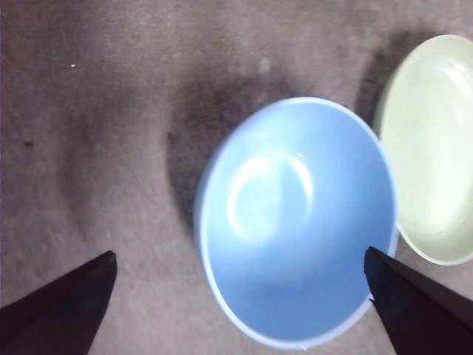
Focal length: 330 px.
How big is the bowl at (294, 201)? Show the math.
Actual span ≈ 13.2 cm
Opposite edges: (260, 110), (335, 336)
Span in pixels = √((335 − 260)² + (336 − 110)²) = 238 px
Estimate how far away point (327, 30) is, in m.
0.260
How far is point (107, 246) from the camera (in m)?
0.191
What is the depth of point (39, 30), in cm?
17.5
